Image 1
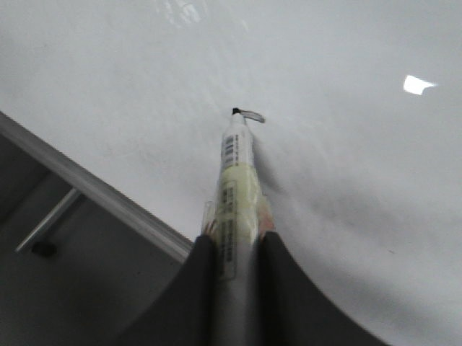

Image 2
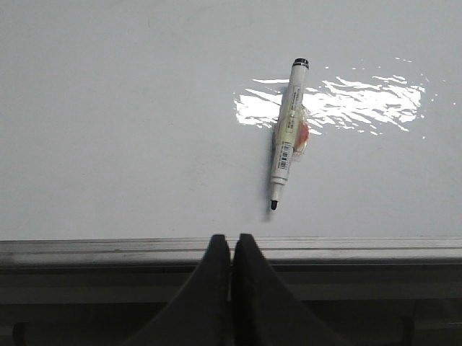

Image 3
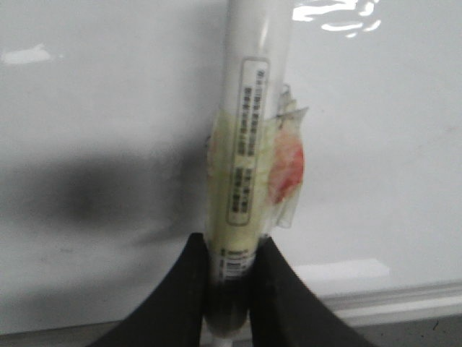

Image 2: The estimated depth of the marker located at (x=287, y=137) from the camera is 0.299 metres.
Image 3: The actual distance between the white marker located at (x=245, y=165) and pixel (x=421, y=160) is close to 0.080 metres.
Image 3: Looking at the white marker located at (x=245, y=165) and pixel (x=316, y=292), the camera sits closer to the white marker located at (x=245, y=165).
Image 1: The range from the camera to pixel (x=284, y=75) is 0.167 metres.
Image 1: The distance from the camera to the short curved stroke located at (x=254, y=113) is 0.181 metres.
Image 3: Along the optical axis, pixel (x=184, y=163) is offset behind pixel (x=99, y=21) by 0.022 metres.
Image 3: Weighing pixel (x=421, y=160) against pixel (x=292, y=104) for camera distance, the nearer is pixel (x=292, y=104).
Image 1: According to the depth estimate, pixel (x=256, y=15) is 0.165 metres from the camera.
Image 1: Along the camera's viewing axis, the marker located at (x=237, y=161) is 0.141 metres out.
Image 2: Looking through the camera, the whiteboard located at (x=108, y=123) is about 0.320 metres away.
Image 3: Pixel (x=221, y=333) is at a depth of 0.099 metres.
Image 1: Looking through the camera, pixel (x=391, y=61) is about 0.143 metres away.
